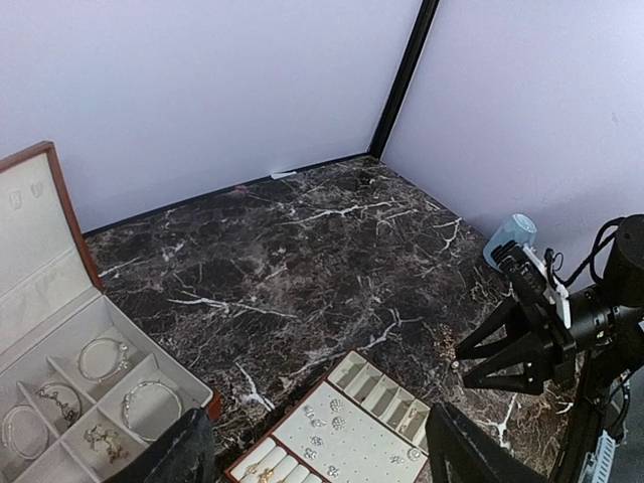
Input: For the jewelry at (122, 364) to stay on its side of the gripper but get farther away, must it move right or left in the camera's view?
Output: Left
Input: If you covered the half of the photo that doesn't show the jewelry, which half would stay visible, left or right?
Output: Left
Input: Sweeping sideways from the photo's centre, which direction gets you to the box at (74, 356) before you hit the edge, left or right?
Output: Left
